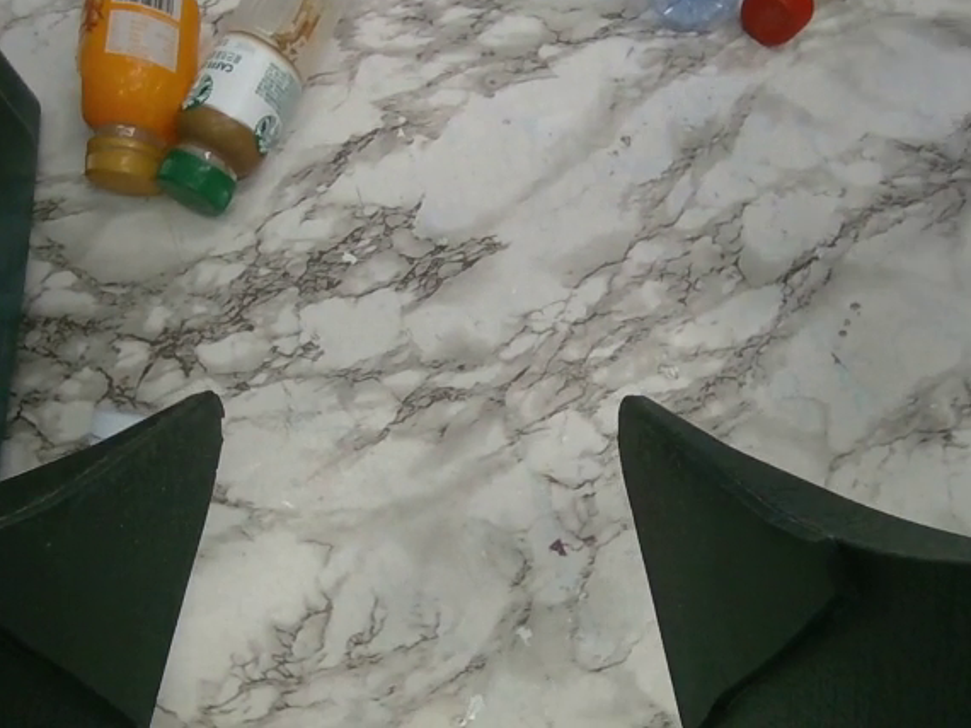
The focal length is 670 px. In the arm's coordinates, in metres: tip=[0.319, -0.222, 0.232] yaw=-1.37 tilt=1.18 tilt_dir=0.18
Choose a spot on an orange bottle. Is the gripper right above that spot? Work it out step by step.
Orange bottle: pixel (137, 72)
Where the gripper would land: (414, 486)
Offset right in the picture: about -0.151 m
Offset up in the picture: about 0.208 m
Picture right, in the arm's axes = (cos(yaw), sin(yaw)) = (cos(-1.37), sin(-1.37)) = (0.199, -0.980)
Picture up, in the arm's axes = (-sin(yaw), cos(yaw)) = (0.980, 0.199)
Move = offset right * picture right + offset up * picture up = -0.151 * (0.199, -0.980) + 0.208 * (0.980, 0.199) = (0.174, 0.189) m
New position = tip + move = (0.319, -0.222) + (0.174, 0.189) = (0.493, -0.033) m
Length of the move = sqrt(0.174^2 + 0.189^2) = 0.257 m
Lined up (within 0.02 m)? 0.257 >= 0.02, so no
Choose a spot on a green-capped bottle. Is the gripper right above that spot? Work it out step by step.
Green-capped bottle: pixel (247, 80)
Where the gripper would land: (414, 486)
Offset right in the picture: about -0.094 m
Offset up in the picture: about 0.207 m
Picture right, in the arm's axes = (cos(yaw), sin(yaw)) = (cos(-1.37), sin(-1.37)) = (0.199, -0.980)
Picture up, in the arm's axes = (-sin(yaw), cos(yaw)) = (0.980, 0.199)
Move = offset right * picture right + offset up * picture up = -0.094 * (0.199, -0.980) + 0.207 * (0.980, 0.199) = (0.184, 0.133) m
New position = tip + move = (0.319, -0.222) + (0.184, 0.133) = (0.503, -0.089) m
Length of the move = sqrt(0.184^2 + 0.133^2) = 0.227 m
Lined up (within 0.02 m)? 0.227 >= 0.02, so no
